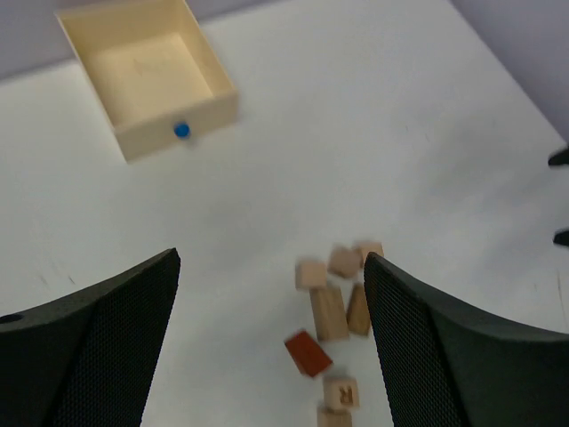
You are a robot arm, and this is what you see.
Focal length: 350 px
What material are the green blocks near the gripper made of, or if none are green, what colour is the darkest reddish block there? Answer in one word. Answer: Brown
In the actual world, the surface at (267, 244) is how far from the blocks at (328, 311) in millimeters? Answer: 111 mm
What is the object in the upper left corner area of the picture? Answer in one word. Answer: Box
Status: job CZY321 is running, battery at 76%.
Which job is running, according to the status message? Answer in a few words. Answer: Job CZY321.
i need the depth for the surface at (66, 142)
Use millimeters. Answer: 419 mm
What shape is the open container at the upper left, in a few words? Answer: A rectangular open box.
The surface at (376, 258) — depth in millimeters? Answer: 134 mm
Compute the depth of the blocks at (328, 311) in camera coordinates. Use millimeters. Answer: 401 mm
